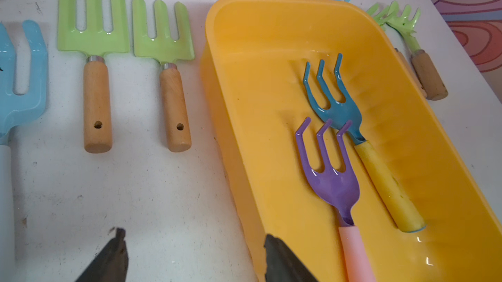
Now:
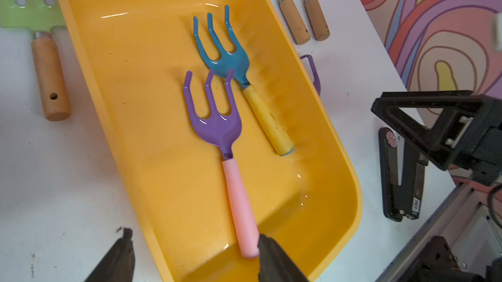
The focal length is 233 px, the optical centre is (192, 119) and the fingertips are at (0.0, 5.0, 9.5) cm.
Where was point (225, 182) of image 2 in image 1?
[343, 253]
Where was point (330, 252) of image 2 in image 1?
out of view
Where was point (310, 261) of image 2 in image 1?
out of view
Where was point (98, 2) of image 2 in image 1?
[230, 39]
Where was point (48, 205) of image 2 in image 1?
[158, 242]
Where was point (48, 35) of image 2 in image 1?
[175, 67]
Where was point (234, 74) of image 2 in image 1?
[350, 126]
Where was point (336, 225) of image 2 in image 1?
out of view
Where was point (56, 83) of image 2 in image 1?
[182, 114]
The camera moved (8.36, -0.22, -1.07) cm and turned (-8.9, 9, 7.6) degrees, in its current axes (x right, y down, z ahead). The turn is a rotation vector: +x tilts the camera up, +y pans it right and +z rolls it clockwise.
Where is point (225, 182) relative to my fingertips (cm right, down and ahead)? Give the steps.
In image 1: (343, 253)
Lens distortion: small
With the camera's turn undone = (343, 253) rotated by (8.9, -9, -7.6) degrees = (300, 184)
Shift in x = 300 - 225 = 75 px
Pixels from centre = 300 - 192 = 108 px
Depth = (focal length * move right - pixels from centre * move ahead) / shift = (233 * 8.36 - 108 * (-1.07)) / 75 = (1947.88 - (-115.56)) / 75 = 2063.44 / 75 = 27.5 cm
Right of the camera ~ 3.9 cm
Down from the camera ~ 6.9 cm
Offset = (right, down, depth) - fingertips = (3.9, 6.9, 27.5) - (0.0, 5.0, 9.5) = (3.9, 1.9, 18.0) cm
Would closing now pinch that exact spot? no
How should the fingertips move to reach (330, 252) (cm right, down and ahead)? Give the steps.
In image 1: out of view, so can't triangulate
Estimated depth ~ 23.3 cm
Right of the camera ~ 13.8 cm
Down from the camera ~ 12.4 cm
Offset = (right, down, depth) - fingertips = (13.8, 12.4, 23.3) - (0.0, 5.0, 9.5) = (13.8, 7.4, 13.8) cm
Would closing now pinch that exact spot? no
